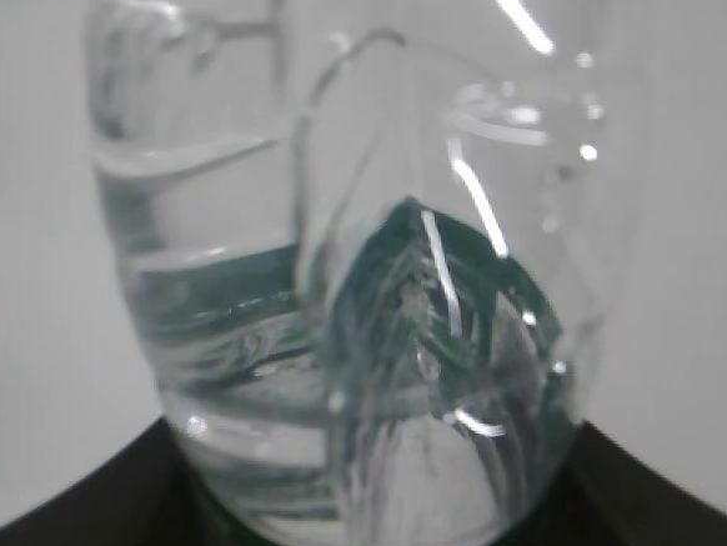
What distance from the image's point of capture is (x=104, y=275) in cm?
33.5

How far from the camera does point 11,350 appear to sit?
0.915ft

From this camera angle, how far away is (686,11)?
263 millimetres

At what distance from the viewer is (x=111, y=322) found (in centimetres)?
33.7

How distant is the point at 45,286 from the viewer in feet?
0.974

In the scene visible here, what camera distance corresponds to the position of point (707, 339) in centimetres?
26.5

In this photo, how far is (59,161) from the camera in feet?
1.017

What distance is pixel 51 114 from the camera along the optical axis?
11.95 inches

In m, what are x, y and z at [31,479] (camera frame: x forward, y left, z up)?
(0.296, 0.157, -0.097)

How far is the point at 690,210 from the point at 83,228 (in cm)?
29.4

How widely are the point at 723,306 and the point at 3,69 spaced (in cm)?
33.0

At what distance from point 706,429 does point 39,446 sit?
12.01 inches

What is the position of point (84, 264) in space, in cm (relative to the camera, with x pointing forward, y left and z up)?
(32.3, 14.5, 0.5)

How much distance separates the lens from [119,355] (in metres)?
0.340

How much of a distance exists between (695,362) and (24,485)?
0.308 meters

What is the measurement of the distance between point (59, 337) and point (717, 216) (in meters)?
0.310

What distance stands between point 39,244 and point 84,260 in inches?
1.20

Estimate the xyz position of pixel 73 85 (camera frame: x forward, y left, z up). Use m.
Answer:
(0.320, 0.151, 0.097)
